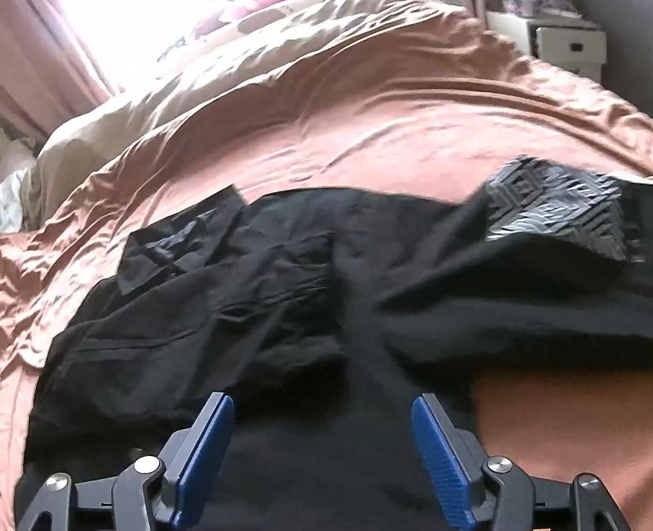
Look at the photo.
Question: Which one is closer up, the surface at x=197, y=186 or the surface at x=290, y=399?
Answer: surface at x=290, y=399

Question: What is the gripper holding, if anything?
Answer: The gripper isn't holding anything.

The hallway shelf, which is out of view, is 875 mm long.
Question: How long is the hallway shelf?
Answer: 875 mm

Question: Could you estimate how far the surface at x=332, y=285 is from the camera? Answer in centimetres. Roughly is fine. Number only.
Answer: 24

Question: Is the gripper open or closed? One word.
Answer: Open

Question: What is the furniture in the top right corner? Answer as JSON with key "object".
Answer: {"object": "white drawer unit"}

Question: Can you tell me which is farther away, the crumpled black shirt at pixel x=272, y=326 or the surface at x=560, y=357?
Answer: crumpled black shirt at pixel x=272, y=326

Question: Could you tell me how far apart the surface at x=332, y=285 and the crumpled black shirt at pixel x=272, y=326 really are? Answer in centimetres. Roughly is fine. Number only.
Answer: 5

